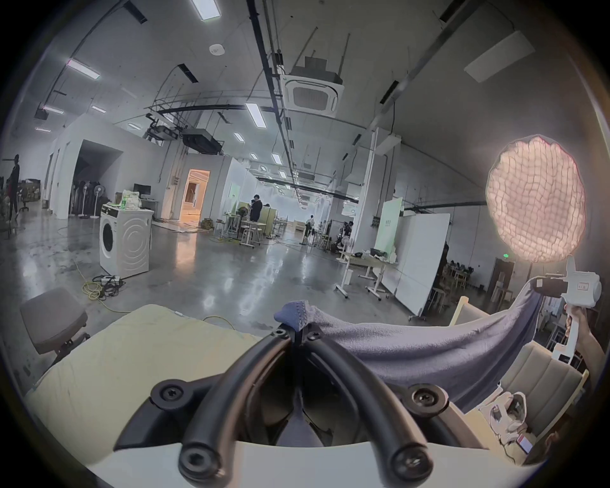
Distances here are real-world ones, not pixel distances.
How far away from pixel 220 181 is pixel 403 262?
6.447m

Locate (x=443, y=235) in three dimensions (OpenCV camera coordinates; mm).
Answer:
(2141, -149, 2264)

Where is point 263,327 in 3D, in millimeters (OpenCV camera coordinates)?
(-412, 822, 1639)

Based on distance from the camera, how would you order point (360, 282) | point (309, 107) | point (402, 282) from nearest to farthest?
point (309, 107)
point (402, 282)
point (360, 282)

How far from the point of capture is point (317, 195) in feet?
22.829

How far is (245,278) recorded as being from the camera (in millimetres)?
2858

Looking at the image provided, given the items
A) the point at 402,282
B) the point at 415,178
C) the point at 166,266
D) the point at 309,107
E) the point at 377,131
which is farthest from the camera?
the point at 415,178

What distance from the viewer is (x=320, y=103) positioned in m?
2.565

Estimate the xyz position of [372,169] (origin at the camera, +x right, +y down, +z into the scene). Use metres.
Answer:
(2.346, -2.629, 5.660)

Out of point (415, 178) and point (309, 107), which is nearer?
point (309, 107)

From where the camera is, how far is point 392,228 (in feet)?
12.211

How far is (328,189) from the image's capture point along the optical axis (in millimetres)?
7282

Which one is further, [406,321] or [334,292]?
[334,292]

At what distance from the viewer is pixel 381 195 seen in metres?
5.726

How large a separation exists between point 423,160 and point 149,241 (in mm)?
8585

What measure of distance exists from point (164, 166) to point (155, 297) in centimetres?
634.1

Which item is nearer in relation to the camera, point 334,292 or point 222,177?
point 334,292

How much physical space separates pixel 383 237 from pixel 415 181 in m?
3.972

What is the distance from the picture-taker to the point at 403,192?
20.100 ft

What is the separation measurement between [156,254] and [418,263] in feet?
15.707

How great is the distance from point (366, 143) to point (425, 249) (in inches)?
198.58

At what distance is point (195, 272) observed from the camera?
246.3 cm

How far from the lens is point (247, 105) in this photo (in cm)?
307.0
